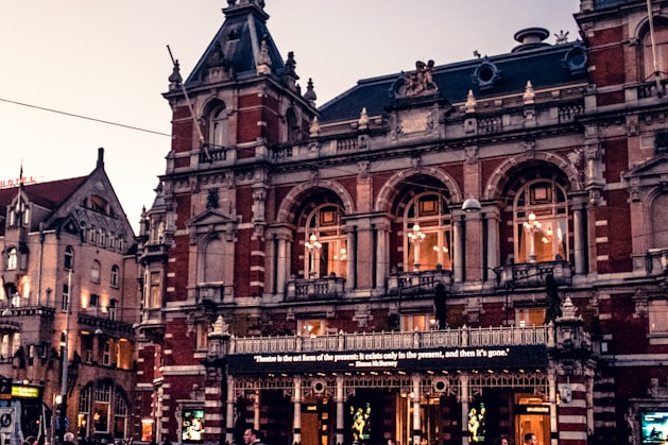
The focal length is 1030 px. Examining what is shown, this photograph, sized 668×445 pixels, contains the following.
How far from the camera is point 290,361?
4147cm

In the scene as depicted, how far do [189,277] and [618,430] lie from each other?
66.9ft

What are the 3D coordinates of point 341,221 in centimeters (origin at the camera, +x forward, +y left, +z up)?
(4806, -33, 6)

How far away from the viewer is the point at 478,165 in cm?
4412

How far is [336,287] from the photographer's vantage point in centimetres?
4599

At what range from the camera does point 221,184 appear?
49.2 meters

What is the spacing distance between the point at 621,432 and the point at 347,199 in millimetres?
15218

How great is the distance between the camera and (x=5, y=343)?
67553 millimetres

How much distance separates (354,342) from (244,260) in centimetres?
933

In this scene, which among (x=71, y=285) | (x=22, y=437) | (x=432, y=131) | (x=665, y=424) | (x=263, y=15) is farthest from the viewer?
(x=71, y=285)

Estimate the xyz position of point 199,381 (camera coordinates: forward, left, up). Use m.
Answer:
(47.69, 6.21, -7.32)

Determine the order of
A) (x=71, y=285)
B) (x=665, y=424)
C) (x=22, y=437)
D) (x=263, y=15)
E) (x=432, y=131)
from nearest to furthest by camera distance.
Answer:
(x=22, y=437)
(x=665, y=424)
(x=432, y=131)
(x=263, y=15)
(x=71, y=285)

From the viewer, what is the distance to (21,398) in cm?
2889

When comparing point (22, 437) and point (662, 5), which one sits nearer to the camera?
point (22, 437)

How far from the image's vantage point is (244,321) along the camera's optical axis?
155 ft

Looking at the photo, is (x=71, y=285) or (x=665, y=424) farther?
(x=71, y=285)

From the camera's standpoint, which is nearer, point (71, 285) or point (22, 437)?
point (22, 437)

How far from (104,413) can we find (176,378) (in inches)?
961

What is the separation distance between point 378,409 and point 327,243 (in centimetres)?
803

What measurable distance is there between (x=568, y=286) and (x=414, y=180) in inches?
334

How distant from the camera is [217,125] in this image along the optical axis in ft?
167

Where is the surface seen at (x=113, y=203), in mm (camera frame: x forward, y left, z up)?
(77130, 16683, 1413)

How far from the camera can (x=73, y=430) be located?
2592 inches
